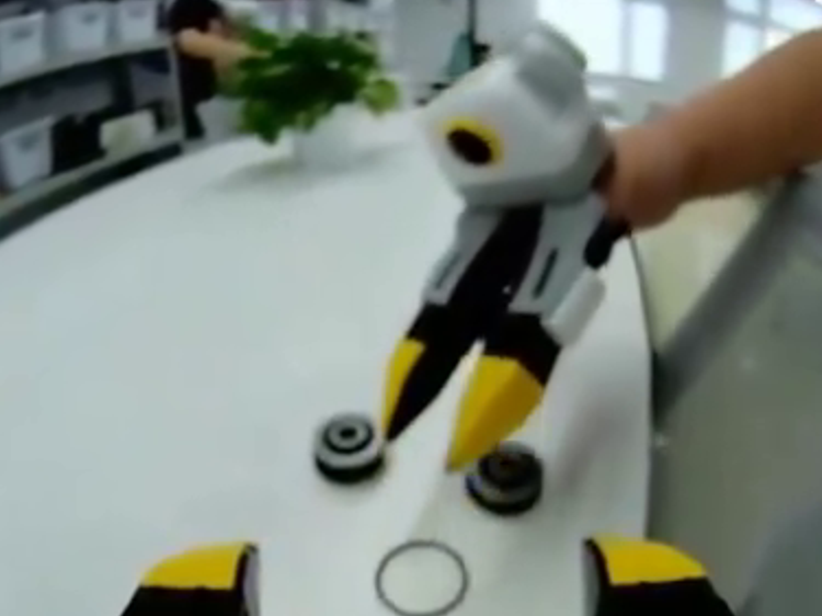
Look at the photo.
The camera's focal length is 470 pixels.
<question>Tell me how wide the small metal wheel at 347,454 is.
a) 4 centimetres b) 8 centimetres</question>
<answer>a</answer>
